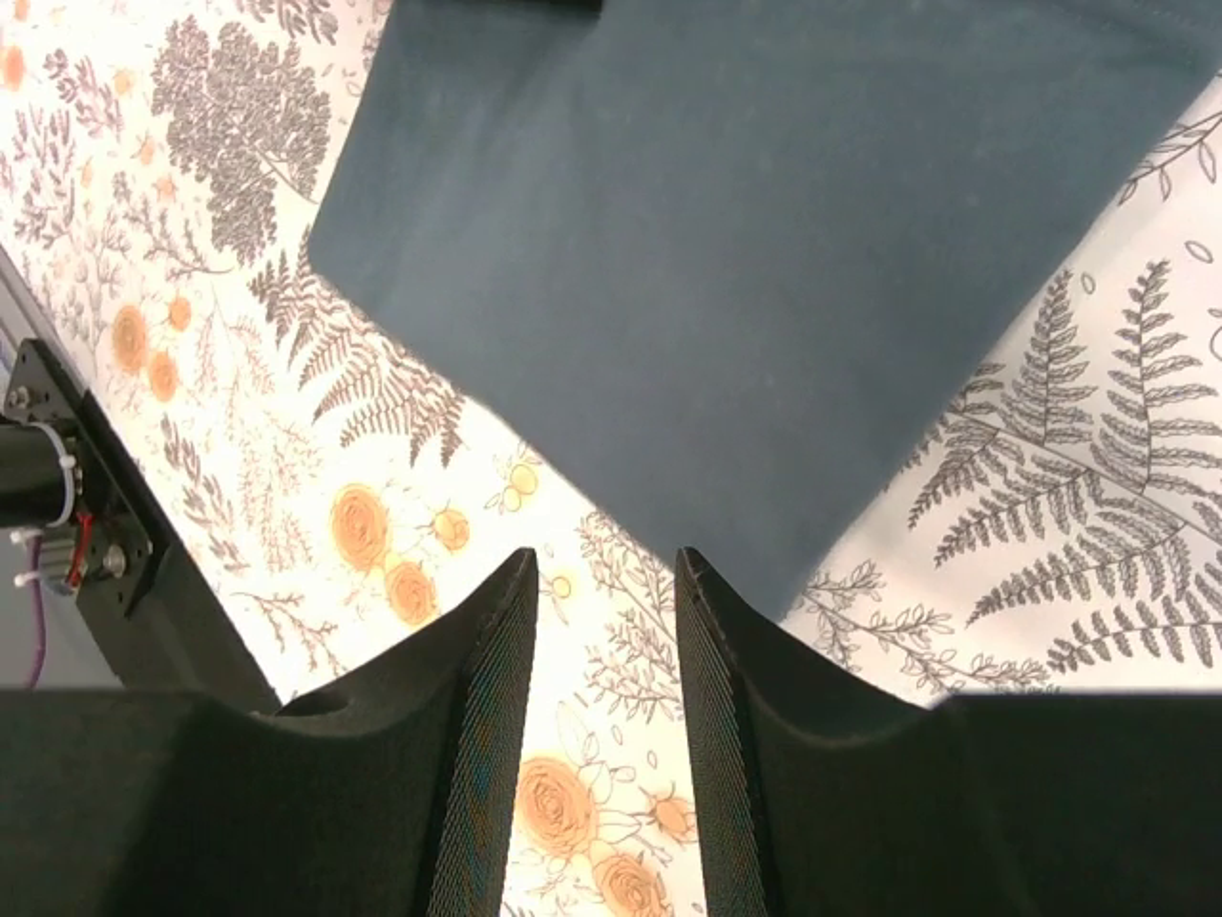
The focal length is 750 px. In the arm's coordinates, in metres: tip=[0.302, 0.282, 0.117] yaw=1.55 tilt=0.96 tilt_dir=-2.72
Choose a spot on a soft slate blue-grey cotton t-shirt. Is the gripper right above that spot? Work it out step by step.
Soft slate blue-grey cotton t-shirt: pixel (715, 239)
Spot straight below the gripper: (776, 516)
Error right in the picture ≈ -0.020 m
Error up in the picture ≈ 0.087 m
Picture right, in the arm's axes = (cos(yaw), sin(yaw)) = (cos(1.55), sin(1.55)) = (0.021, 1.000)
Picture up, in the arm's axes = (-sin(yaw), cos(yaw)) = (-1.000, 0.021)
Move = error right × picture right + error up × picture up = -0.020 × (0.021, 1.000) + 0.087 × (-1.000, 0.021) = (-0.087, -0.018) m
Target = tip + move = (0.302, 0.282) + (-0.087, -0.018) = (0.215, 0.264) m
Distance to move = √((-0.087)² + (-0.018)²) = 0.089 m
Lined up (within 0.02 m)? 0.089 ≥ 0.02, so no
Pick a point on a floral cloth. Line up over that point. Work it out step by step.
Floral cloth: pixel (340, 495)
Spot straight below the gripper: (776, 516)
Error right in the picture ≈ -0.207 m
Error up in the picture ≈ -0.003 m
Picture right, in the arm's axes = (cos(yaw), sin(yaw)) = (cos(1.55), sin(1.55)) = (0.021, 1.000)
Picture up, in the arm's axes = (-sin(yaw), cos(yaw)) = (-1.000, 0.021)
Move = error right × picture right + error up × picture up = -0.207 × (0.021, 1.000) + (-0.003) × (-1.000, 0.021) = (-0.001, -0.207) m
Target = tip + move = (0.302, 0.282) + (-0.001, -0.207) = (0.301, 0.075) m
Distance to move = √((-0.001)² + (-0.207)²) = 0.207 m
Lined up before the move (within 0.02 m)? 0.207 ≥ 0.02, so no
